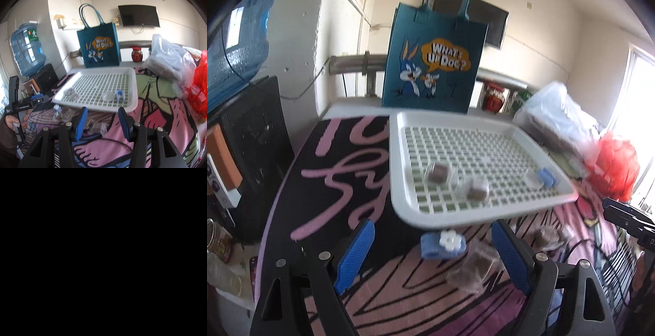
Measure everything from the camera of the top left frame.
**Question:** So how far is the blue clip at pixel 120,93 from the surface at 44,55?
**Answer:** approximately 610 millimeters

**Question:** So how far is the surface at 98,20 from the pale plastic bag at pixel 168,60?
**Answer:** approximately 1569 millimeters

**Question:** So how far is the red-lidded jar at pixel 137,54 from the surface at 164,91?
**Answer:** approximately 331 millimeters

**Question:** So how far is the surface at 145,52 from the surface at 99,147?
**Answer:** approximately 1398 millimeters

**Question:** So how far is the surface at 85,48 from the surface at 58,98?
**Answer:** approximately 380 millimeters

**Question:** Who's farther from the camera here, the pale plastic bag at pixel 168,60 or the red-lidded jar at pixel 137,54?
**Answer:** the red-lidded jar

